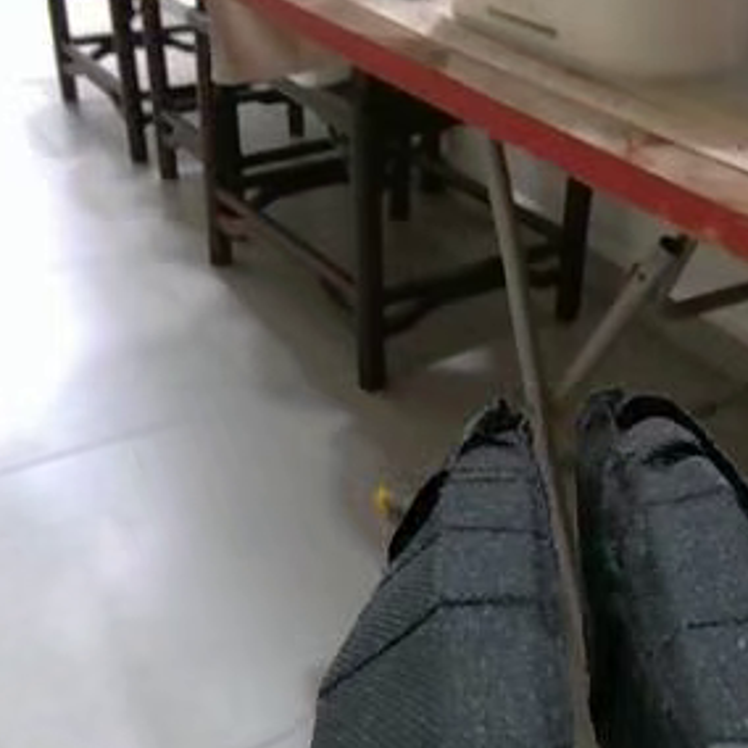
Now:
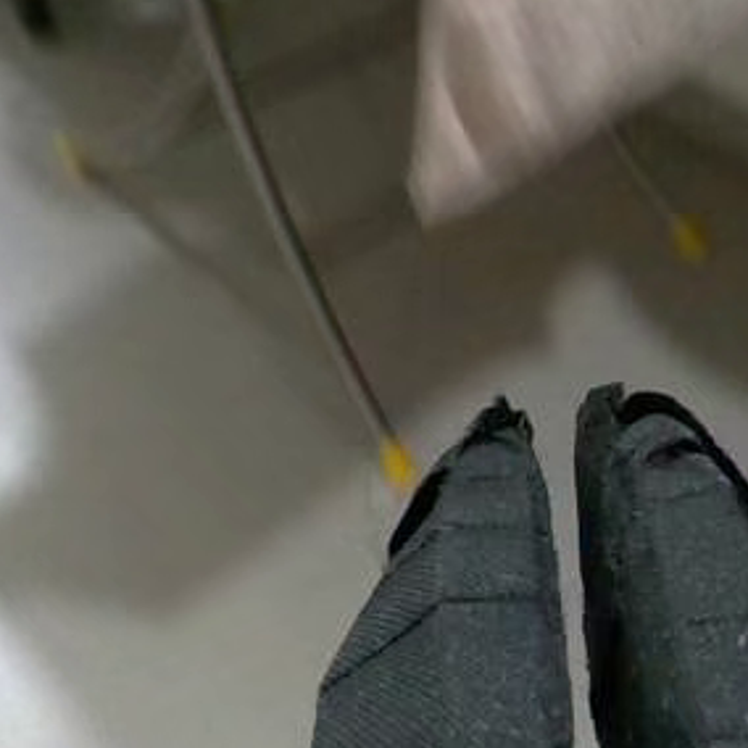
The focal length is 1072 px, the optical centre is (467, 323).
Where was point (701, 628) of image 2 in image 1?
on the gripper
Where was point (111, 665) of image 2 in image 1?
out of view
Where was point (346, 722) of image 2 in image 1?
on the gripper
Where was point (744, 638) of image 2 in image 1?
on the gripper
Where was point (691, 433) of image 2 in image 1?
on the gripper
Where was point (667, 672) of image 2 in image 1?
on the gripper
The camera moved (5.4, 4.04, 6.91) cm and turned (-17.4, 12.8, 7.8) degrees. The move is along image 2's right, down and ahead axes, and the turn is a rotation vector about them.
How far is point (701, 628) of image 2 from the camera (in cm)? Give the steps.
Match in image 1: it moves with the camera, so can't triangulate
Depth ~ 6.5 cm
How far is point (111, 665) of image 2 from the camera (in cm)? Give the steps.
Match in image 1: out of view, so can't triangulate
Depth ~ 86.0 cm
